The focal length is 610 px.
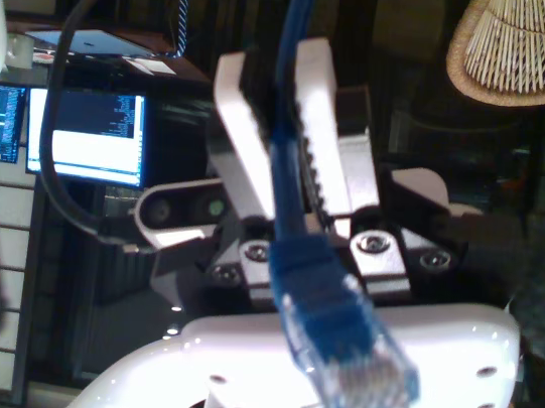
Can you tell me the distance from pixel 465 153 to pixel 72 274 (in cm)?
175.1

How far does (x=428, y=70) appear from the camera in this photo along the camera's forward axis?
8.785 feet

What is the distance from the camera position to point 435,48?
2.666 meters

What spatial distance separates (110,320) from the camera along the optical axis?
2.635m

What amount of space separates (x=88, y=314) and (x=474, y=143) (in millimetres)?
1816

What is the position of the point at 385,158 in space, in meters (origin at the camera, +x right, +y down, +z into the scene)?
(0.501, -0.201, 2.729)

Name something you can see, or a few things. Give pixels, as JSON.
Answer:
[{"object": "translucent plug", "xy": [351, 355]}]

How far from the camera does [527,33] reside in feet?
6.818

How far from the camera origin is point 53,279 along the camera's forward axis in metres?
2.502

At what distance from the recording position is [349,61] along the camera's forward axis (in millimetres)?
2671

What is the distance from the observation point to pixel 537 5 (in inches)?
81.18

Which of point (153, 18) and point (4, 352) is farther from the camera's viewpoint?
point (4, 352)

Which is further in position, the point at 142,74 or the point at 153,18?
the point at 142,74

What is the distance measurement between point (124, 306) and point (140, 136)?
2.897 ft

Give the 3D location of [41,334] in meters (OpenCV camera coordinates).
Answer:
(-0.939, 0.533, 2.509)

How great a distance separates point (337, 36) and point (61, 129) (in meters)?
1.228

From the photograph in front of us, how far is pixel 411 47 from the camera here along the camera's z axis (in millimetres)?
2678
